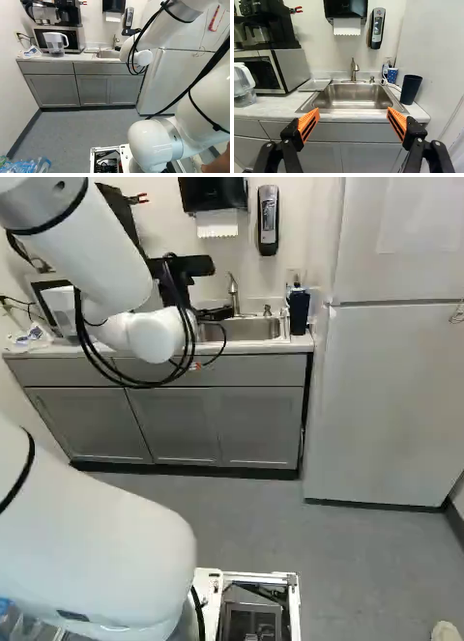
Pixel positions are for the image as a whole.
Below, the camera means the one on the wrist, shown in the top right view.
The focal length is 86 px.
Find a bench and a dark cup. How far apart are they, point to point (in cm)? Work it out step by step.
Bench: pixel (277, 107), depth ≈ 51.9 cm
Dark cup: pixel (410, 89), depth ≈ 48.5 cm
Gap across the image ≈ 79.7 cm
Depth gap = 51.9 - 48.5 = 3.4 cm
Total distance = sqrt(gap across the image^2 + depth gap^2) = sqrt(79.7^2 + 3.4^2) = 79.8 cm
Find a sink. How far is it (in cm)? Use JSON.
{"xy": [352, 97], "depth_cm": 90.2}
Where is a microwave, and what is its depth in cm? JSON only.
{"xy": [293, 68], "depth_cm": 68.2}
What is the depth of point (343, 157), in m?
0.598
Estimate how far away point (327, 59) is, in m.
0.918
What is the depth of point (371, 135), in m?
0.494
